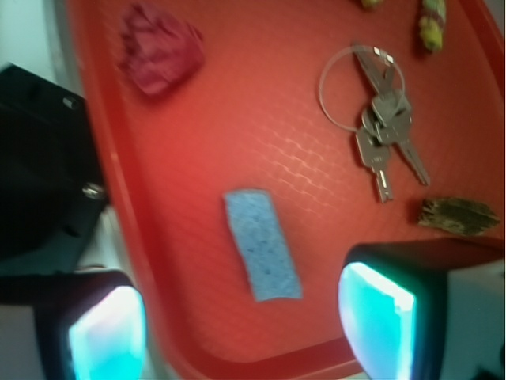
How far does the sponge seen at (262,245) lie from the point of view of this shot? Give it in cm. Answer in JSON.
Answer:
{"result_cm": 15.0}
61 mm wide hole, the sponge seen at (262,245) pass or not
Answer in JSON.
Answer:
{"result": true}
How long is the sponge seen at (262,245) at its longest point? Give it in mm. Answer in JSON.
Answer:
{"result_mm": 67}
